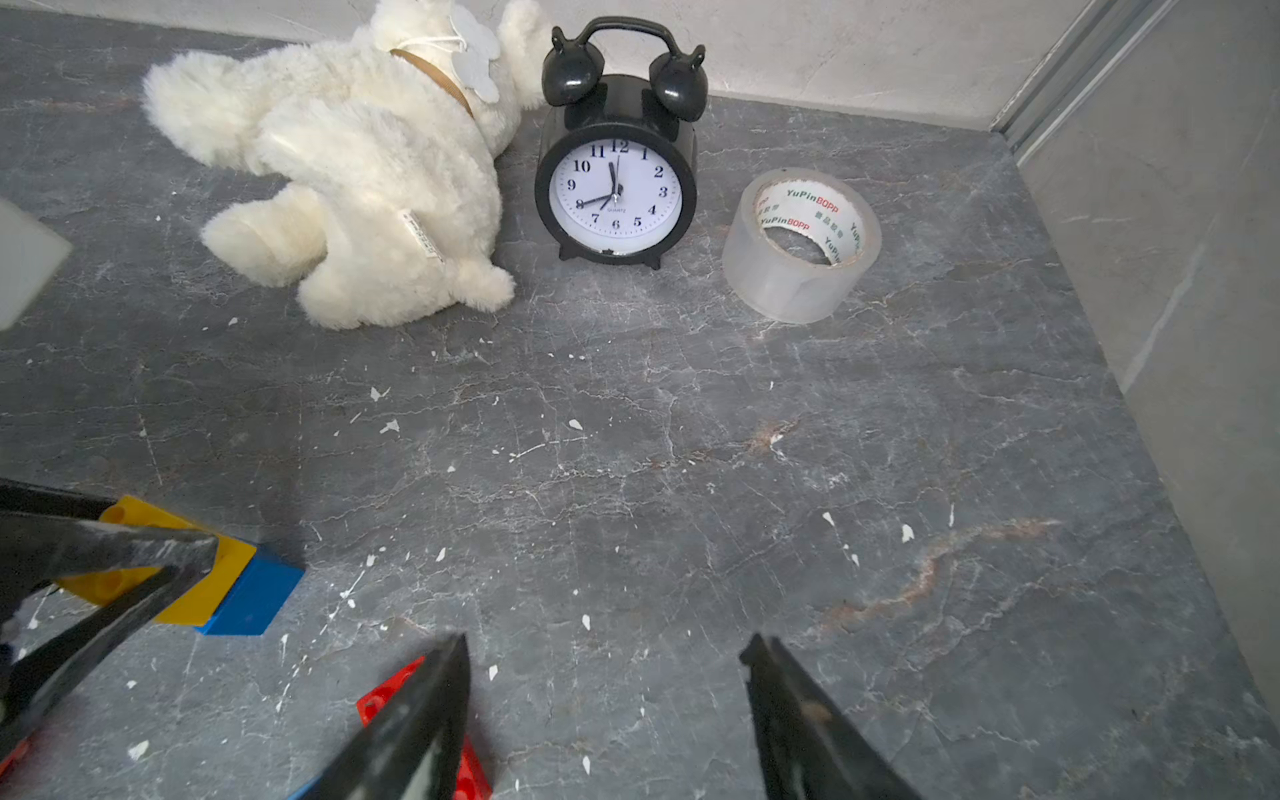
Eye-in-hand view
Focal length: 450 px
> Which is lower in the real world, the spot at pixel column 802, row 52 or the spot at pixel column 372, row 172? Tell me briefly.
It's the spot at pixel column 802, row 52.
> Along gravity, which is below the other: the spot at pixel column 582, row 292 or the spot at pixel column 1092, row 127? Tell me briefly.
It's the spot at pixel column 582, row 292.
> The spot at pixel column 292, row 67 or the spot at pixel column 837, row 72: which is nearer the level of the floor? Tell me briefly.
It's the spot at pixel column 837, row 72.
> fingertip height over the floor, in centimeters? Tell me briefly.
I'd estimate 15.2 centimetres.
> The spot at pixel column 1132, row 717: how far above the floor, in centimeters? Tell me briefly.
Its height is 0.0 centimetres.
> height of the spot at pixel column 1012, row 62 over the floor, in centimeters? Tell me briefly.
Its height is 4.5 centimetres.
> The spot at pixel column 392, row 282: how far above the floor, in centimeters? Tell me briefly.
It's 5.6 centimetres up.
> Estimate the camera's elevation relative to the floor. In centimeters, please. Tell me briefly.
It's 26.0 centimetres up.
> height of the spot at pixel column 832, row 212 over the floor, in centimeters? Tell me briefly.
It's 3.3 centimetres up.
